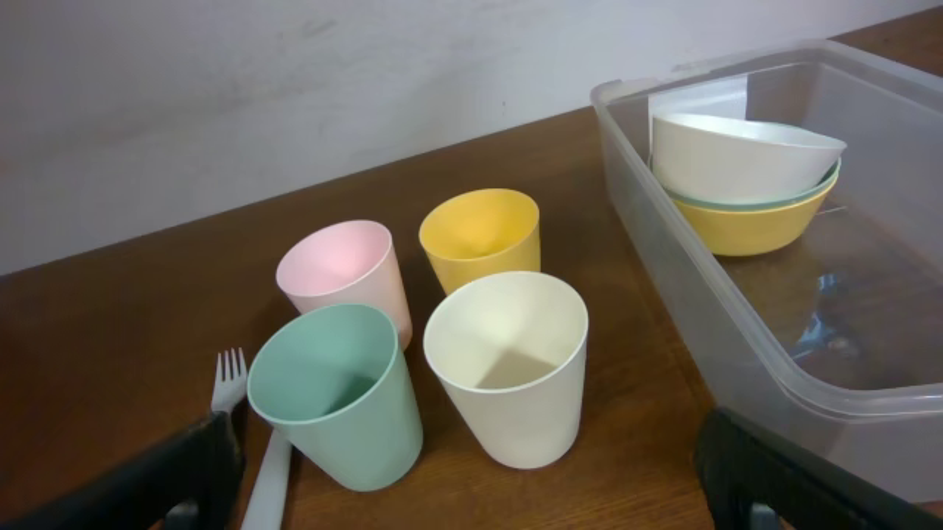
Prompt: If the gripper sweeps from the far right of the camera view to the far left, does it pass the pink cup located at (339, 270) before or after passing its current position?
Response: after

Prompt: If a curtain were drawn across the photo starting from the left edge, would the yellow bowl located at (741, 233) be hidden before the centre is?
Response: no

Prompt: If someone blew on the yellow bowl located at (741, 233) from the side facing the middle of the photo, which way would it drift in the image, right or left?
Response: right

